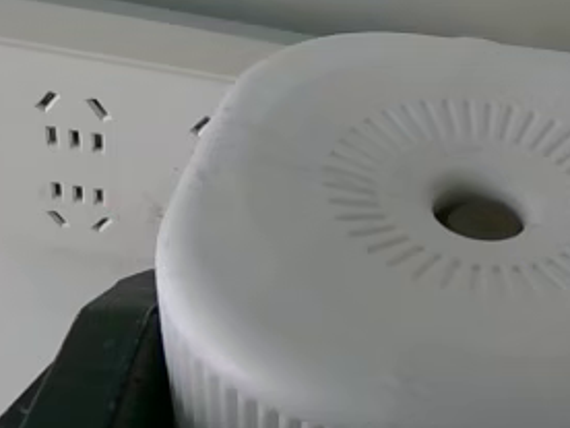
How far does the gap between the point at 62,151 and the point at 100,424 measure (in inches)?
6.58

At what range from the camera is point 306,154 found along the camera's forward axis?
7.7 cm

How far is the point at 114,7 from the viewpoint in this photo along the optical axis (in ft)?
0.69

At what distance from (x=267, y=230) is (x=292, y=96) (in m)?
0.02

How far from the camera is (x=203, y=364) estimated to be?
64 millimetres

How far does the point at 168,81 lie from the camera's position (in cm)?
20.3

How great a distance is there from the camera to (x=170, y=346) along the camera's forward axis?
0.07m

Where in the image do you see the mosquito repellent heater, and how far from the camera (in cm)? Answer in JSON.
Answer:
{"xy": [480, 377], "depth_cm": 5.8}

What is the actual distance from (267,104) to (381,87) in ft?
0.04

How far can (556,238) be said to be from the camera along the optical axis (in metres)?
0.07

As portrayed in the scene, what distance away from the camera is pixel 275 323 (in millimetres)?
62

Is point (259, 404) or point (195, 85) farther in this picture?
point (195, 85)

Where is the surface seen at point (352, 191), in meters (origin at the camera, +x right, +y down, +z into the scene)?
(0.006, -0.002, 0.074)

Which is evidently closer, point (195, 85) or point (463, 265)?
point (463, 265)

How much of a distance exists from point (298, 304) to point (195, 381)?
0.01 m

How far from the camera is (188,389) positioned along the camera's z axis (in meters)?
0.07

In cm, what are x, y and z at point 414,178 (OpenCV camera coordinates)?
(1.3, -0.3, 7.6)
